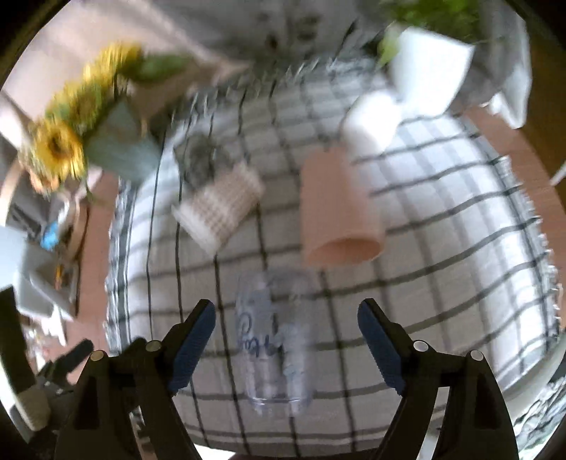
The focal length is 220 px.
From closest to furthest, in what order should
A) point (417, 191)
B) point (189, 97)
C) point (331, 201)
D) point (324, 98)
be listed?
point (331, 201)
point (417, 191)
point (324, 98)
point (189, 97)

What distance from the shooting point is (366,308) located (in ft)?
0.32

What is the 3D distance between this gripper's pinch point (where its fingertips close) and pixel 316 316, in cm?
9.1

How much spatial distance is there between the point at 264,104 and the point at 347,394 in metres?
0.45

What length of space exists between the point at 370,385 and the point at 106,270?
457 millimetres

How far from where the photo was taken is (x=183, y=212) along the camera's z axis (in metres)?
0.20

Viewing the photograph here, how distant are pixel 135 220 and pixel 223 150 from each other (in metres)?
0.20

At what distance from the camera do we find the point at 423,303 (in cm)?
18.4

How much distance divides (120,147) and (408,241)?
449 millimetres

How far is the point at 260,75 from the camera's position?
34.1 centimetres

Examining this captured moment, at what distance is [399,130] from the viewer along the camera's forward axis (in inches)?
10.25

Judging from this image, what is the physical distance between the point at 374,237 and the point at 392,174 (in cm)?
12.6

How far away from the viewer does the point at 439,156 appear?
23.1 cm

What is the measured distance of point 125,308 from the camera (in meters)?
0.27

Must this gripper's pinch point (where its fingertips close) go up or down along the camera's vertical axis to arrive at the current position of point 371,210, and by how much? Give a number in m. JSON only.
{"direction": "up", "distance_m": 0.065}

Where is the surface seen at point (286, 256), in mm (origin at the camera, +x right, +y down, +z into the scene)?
(1, 14, 236)

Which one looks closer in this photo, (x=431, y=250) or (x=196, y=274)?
(x=431, y=250)

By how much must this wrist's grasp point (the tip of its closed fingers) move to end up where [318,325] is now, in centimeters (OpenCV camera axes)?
(3.2, 4.5, 7.5)

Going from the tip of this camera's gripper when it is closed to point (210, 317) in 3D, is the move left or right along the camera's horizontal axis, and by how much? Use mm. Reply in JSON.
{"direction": "left", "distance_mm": 40}

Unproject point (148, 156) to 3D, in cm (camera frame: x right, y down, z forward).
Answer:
(-26.4, -16.6, 33.5)

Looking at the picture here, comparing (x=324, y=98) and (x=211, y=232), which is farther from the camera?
(x=324, y=98)

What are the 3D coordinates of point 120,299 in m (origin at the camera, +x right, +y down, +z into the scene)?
(-0.271, 0.092, 0.275)

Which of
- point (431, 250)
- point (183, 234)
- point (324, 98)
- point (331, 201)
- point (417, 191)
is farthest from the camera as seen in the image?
point (324, 98)

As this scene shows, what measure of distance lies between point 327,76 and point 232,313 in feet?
1.46

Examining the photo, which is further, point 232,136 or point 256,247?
point 232,136

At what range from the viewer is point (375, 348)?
0.08 metres

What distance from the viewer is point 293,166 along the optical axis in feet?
0.91
